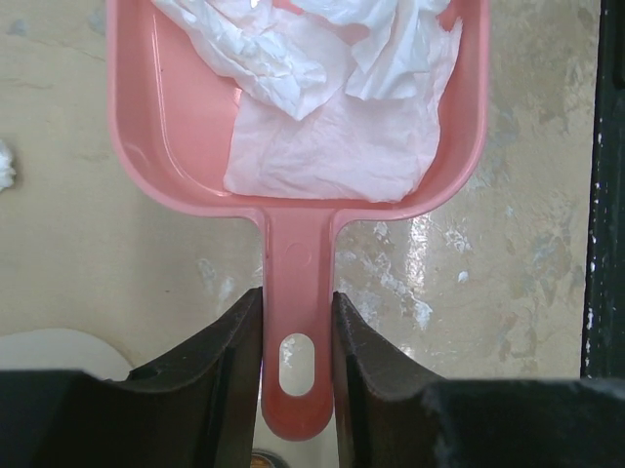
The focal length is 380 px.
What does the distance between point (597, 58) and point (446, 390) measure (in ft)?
1.403

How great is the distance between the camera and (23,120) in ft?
1.094

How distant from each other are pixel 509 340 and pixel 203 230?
0.280 metres

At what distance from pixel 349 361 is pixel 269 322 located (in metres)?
0.057

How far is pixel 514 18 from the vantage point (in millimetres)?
341

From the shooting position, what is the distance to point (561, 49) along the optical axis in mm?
340

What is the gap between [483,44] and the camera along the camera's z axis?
0.140 meters

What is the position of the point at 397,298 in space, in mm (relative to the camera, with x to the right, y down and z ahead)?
(68, 53, 327)

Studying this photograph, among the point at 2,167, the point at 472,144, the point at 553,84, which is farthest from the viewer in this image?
the point at 553,84

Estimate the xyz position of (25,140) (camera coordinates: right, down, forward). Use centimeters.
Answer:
(-25.9, -8.5, 33.2)

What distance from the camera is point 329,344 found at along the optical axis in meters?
0.134

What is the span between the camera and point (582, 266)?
0.329 metres

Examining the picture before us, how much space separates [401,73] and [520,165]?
24.1 centimetres

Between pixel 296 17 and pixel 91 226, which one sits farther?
pixel 91 226

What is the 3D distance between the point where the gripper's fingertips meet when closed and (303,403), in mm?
37

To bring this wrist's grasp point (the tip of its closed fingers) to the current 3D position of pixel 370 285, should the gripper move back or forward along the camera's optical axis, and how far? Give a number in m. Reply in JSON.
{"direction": "forward", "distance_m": 0.180}

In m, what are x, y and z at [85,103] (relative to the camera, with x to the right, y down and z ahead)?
(-0.207, -0.119, 0.335)

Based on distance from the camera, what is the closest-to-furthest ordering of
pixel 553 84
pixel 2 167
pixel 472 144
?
pixel 472 144
pixel 2 167
pixel 553 84

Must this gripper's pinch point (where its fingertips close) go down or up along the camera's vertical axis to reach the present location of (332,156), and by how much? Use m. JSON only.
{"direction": "up", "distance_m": 0.057}

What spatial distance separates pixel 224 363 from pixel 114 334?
29.5 cm

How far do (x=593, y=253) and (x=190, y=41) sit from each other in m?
0.352

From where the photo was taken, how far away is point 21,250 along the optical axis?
0.327 metres

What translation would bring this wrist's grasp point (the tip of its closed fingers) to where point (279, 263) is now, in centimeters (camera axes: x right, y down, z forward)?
(-0.6, -1.5, -1.2)

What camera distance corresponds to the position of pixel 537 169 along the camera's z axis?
33.4cm

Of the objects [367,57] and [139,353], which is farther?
[139,353]

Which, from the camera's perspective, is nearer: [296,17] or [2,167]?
[296,17]

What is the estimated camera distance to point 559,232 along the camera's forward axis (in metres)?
0.331
